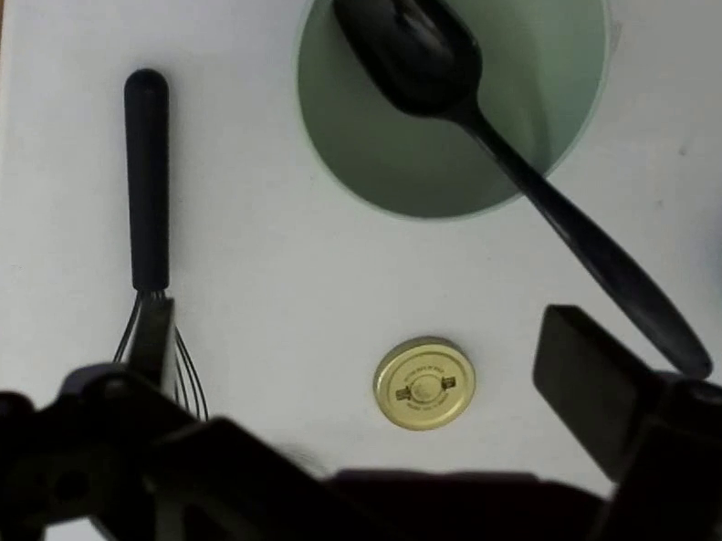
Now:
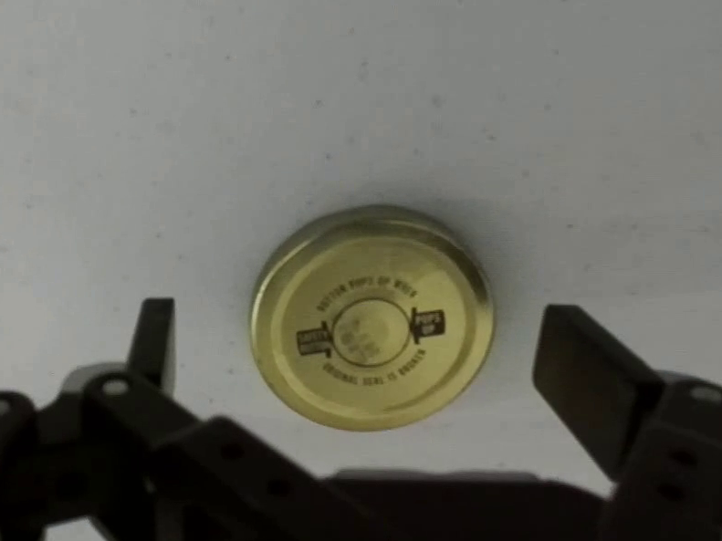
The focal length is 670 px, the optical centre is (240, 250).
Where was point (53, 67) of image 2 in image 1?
[298, 296]
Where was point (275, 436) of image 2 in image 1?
[383, 437]
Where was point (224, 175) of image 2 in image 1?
[363, 330]
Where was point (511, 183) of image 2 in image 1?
[476, 324]
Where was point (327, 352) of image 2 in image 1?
[408, 398]
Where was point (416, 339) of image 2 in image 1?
[444, 389]
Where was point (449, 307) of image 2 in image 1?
[456, 375]
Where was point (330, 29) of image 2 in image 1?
[404, 275]
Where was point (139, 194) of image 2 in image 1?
[329, 341]
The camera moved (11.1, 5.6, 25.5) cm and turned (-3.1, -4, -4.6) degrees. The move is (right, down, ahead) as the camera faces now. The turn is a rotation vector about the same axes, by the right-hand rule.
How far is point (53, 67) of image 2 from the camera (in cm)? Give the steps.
Match in image 1: (298, 296)
Lens distortion: small
With the camera's turn undone = (298, 296) rotated by (3.1, 4, 4.6) degrees = (343, 266)
Disparity in x = 343 − 53 = 290 px
Pixels from centre = 343 − 240 = 103 px
Depth = (focal length × move right − pixels from centre × move ahead) / disparity = (670 × 11.1 − 103 × 25.5) / 290 = (7437 − 2626.5) / 290 = 4810.5 / 290 = 16.6 cm
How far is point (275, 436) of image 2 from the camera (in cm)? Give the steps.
Match in image 1: (383, 437)
Lens distortion: small
With the camera's turn undone = (383, 437) rotated by (3.1, 4, 4.6) degrees = (416, 414)
Disparity in x = 416 − 275 = 141 px
Pixels from centre = 416 − 240 = 176 px
Depth = (focal length × move right − pixels from centre × move ahead) / disparity = (670 × 11.1 − 176 × 25.5) / 141 = (7437 − 4488) / 141 = 2949 / 141 = 20.9 cm
